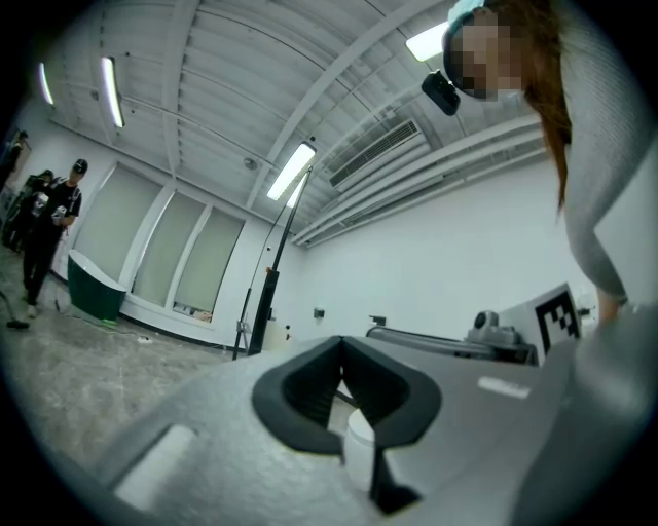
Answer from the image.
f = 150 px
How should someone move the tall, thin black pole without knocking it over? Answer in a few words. Hold it upright and move slowly.
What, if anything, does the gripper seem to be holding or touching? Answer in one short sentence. It seems to be at a small white object between its black jaws, though it's unclear whether it's gripping it.
What is the direct line distance between the spot located at (261,311) and point (285,149)? About 1.99 m.
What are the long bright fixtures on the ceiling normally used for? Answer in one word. Lighting
